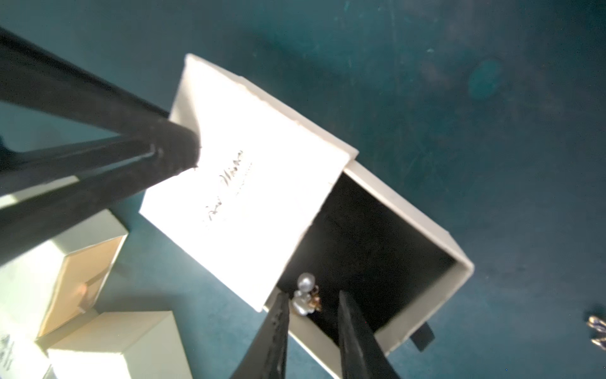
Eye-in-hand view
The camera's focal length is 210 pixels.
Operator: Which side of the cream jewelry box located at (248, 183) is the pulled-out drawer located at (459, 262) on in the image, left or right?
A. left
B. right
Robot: B
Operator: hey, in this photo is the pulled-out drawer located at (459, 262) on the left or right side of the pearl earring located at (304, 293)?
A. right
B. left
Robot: A
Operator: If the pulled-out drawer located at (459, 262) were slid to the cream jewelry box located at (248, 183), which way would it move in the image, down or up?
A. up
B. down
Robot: A
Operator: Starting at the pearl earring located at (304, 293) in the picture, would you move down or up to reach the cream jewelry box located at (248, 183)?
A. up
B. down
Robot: A
